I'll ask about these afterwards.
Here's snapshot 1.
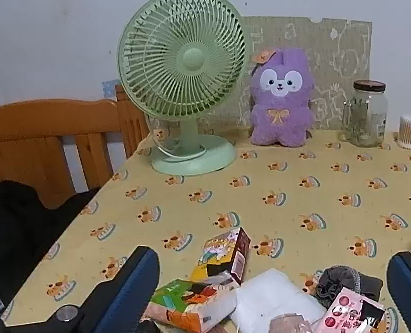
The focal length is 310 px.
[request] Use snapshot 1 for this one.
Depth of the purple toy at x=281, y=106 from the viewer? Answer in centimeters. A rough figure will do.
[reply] 62 cm
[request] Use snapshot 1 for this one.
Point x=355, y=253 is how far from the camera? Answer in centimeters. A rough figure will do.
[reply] 33 cm
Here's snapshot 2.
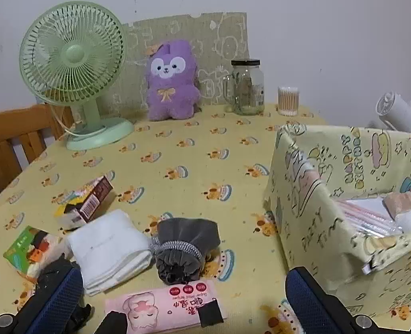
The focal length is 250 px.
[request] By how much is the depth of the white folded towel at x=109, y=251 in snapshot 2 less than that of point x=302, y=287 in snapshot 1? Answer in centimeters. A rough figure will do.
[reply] 10 cm
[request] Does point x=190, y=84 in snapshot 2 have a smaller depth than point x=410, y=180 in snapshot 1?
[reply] nope
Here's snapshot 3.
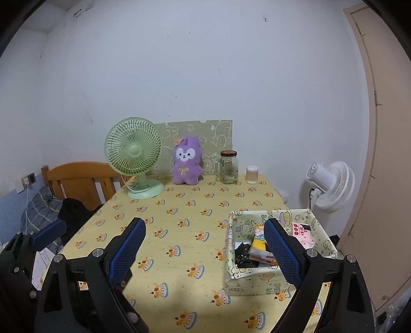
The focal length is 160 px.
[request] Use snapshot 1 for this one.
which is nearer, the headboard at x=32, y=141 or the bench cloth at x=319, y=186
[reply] the bench cloth
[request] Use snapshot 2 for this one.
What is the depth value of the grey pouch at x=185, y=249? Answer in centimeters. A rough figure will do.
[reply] 18 cm
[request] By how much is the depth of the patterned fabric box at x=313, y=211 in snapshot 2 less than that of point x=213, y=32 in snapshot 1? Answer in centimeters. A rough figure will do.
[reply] 32 cm
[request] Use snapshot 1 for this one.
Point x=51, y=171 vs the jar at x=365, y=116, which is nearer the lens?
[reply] the jar at x=365, y=116
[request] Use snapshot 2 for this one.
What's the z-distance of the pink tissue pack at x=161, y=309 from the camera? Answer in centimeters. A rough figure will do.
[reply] 16 cm
